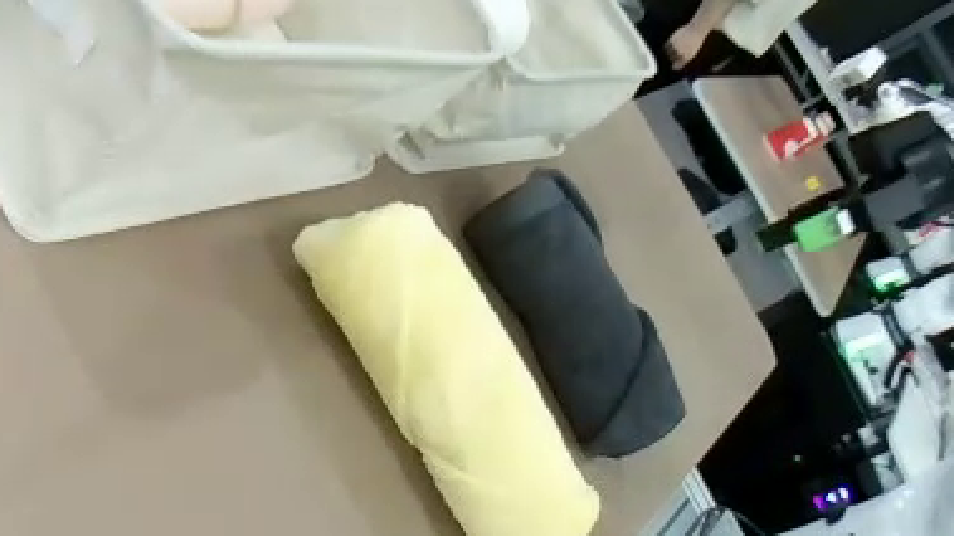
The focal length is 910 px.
Width across the grey towel at (532, 240), please. (Unit: m) Answer in JSON.
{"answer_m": 0.075}
Give an estimate of the overall length of the grey towel at (532, 240). (Unit: m) Answer in JSON.
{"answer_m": 0.202}
Looking at this photo, what's the depth of the grey towel at (532, 240) in m? Answer in JSON.
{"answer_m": 0.623}
